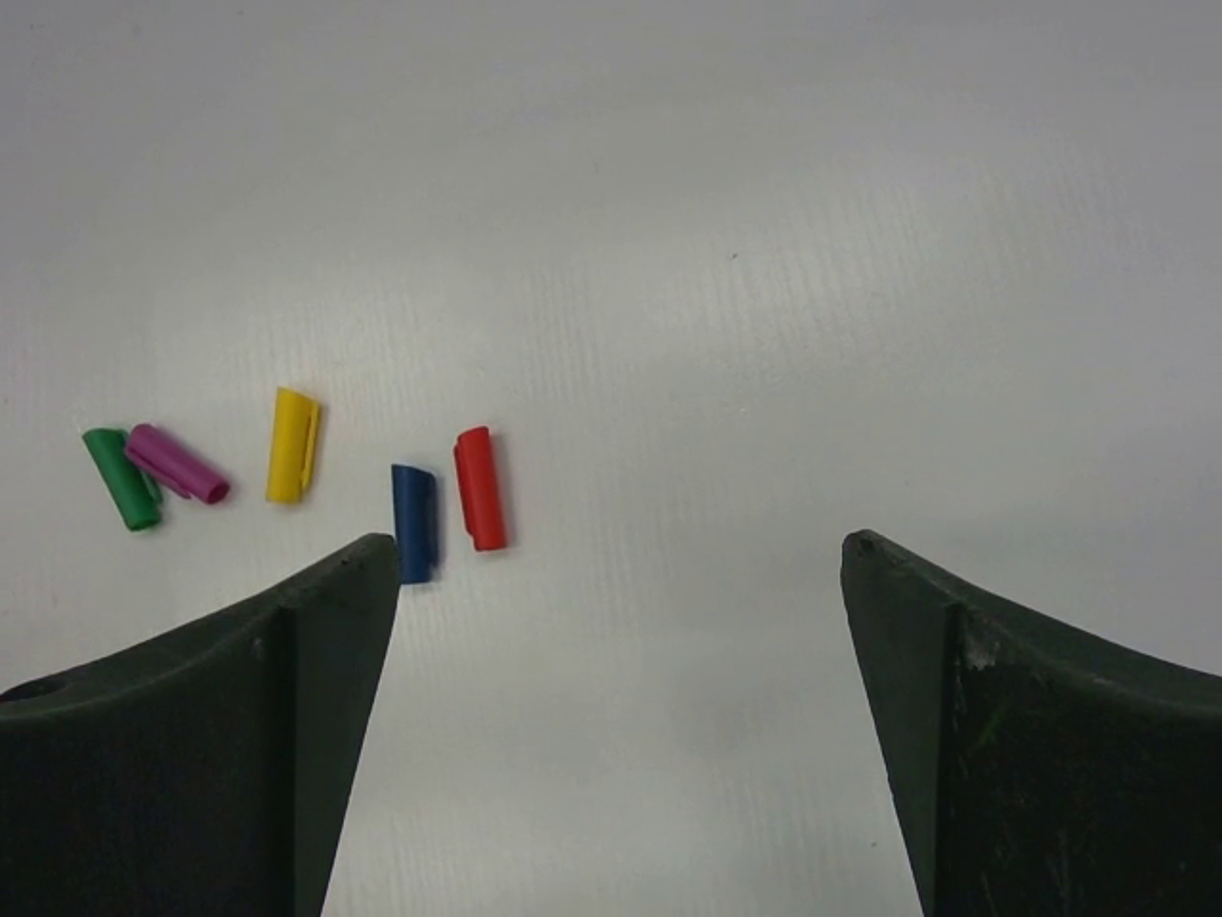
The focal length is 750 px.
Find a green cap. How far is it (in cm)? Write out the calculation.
Position in the image: (134, 491)
Edges: (103, 429), (152, 527)
Apparent span = √((152 − 103)² + (527 − 429)²) = 110 px
Actual span ≈ 4.2 cm
Depth = focal length × actual span / apparent span = 750 × 4.2 / 110 = 28.6 cm
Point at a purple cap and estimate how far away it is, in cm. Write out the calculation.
Position in the image: (155, 449)
Edges: (131, 435), (221, 499)
Apparent span = √((221 − 131)² + (499 − 435)²) = 110 px
Actual span ≈ 4.2 cm
Depth = focal length × actual span / apparent span = 750 × 4.2 / 110 = 28.6 cm
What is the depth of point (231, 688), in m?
0.087
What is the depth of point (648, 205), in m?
0.266
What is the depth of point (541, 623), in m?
0.254
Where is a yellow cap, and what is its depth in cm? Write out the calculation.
Position in the image: (294, 434)
Edges: (287, 501), (299, 395)
Apparent span = √((299 − 287)² + (501 − 395)²) = 107 px
Actual span ≈ 3.8 cm
Depth = focal length × actual span / apparent span = 750 × 3.8 / 107 = 26.6 cm
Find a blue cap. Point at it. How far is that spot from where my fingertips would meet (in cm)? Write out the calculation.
Where the fingertips would meet: at (617, 548), depth ≈ 15.0 cm
Blue cap: at (413, 486), depth ≈ 25.8 cm
Ahead = object depth − fingertip depth = 25.8 − 15.0 = 10.8 cm
Right of the fingertips ≈ -7.1 cm
Down from the fingertips ≈ -1.0 cm
Distance = √(ahead² + right² + down²) = √(10.8² + (-7.1)² + (-1.0)²) = 13.0 cm
